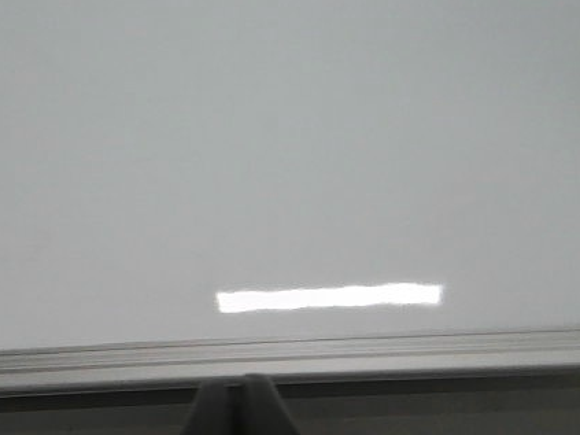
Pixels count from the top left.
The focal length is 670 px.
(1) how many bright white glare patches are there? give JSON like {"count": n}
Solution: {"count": 1}
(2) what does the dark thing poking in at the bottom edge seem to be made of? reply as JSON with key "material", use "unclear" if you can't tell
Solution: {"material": "unclear"}
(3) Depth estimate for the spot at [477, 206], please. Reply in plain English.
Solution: 31.5 centimetres from the camera.
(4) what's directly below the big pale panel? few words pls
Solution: a long ridged strip
